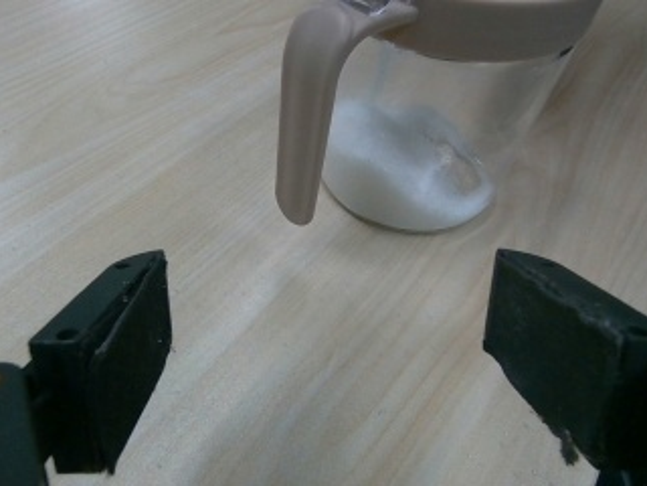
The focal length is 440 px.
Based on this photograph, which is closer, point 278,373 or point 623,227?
point 278,373

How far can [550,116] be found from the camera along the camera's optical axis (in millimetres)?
240

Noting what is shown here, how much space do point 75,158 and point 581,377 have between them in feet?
0.67

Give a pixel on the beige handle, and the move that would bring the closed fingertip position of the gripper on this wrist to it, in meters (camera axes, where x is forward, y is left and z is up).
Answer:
[306,112], offset (0.006, 0.007, 0.043)

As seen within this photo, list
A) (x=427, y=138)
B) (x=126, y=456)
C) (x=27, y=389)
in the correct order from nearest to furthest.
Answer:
(x=27, y=389) < (x=126, y=456) < (x=427, y=138)

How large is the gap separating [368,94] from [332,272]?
6.5cm

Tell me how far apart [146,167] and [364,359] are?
127 mm

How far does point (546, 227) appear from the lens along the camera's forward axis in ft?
0.62

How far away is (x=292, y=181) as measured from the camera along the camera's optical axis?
139 millimetres

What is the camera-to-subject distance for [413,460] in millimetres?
130

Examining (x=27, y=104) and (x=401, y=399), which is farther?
(x=27, y=104)

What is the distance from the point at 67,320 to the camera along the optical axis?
0.216 ft

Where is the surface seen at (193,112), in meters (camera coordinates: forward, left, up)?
(0.220, 0.067, 0.066)

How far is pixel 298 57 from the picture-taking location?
11.3 cm

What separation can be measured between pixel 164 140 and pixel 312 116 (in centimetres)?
11.2

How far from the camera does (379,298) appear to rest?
0.534 feet

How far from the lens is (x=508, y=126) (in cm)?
15.2

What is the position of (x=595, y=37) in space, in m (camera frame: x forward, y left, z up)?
(0.296, -0.177, 0.134)
